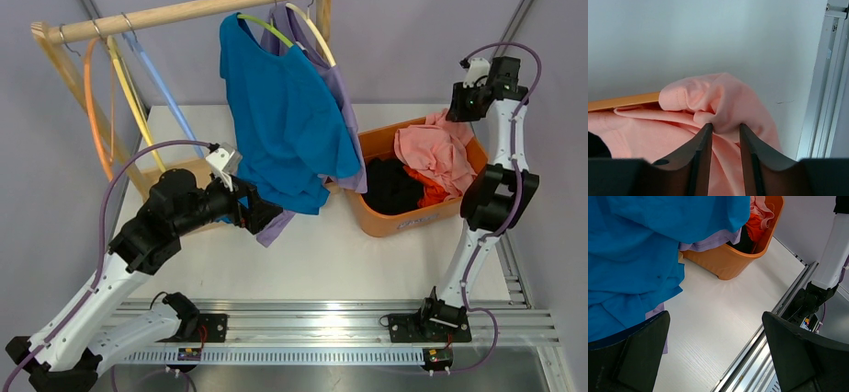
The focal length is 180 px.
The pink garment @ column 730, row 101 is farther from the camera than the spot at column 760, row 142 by 1.9 inches.
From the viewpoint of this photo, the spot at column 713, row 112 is 6.2 inches away.
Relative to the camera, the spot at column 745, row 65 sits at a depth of 12.7 inches.
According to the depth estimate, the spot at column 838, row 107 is 13.7 inches from the camera.
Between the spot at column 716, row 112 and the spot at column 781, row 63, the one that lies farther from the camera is the spot at column 781, row 63.
